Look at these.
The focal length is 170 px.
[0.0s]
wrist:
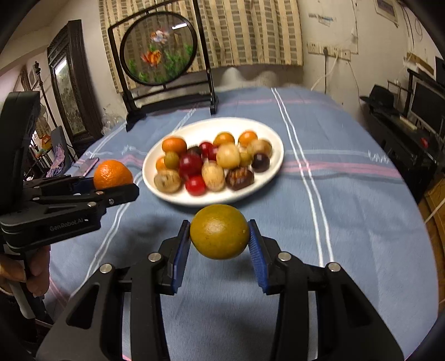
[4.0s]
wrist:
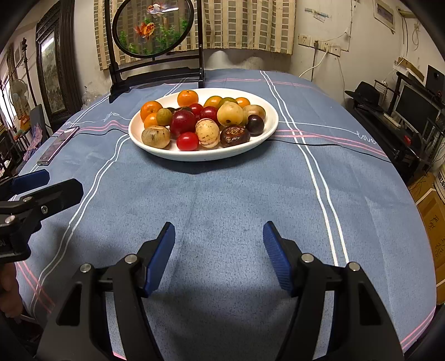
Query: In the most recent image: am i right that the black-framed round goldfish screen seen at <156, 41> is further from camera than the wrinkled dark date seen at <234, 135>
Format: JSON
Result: {"answer": true}
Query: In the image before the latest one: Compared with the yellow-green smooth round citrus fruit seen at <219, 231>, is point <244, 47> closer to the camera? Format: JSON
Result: {"answer": false}
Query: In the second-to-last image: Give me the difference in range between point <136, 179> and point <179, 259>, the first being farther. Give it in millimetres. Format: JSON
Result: {"answer_mm": 238}
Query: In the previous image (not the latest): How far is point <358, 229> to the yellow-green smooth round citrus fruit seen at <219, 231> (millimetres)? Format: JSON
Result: {"answer_mm": 194}
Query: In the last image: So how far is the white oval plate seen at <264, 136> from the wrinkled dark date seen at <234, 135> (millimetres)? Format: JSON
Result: {"answer_mm": 40}
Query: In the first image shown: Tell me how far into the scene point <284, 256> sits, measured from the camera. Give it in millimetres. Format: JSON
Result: {"answer_mm": 76}
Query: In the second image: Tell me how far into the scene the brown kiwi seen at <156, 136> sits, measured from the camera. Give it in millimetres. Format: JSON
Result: {"answer_mm": 209}
